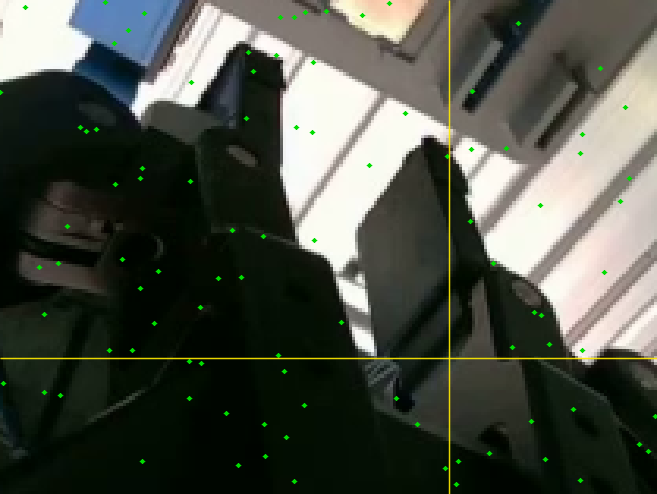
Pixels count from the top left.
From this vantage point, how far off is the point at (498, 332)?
12 cm.

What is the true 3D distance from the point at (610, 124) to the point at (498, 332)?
30 cm.

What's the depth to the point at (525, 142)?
36 cm.

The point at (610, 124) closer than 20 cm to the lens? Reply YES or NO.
NO.

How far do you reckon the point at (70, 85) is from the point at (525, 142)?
27 cm.

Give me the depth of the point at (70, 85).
11 cm.

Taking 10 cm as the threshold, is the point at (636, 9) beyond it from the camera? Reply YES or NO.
YES.

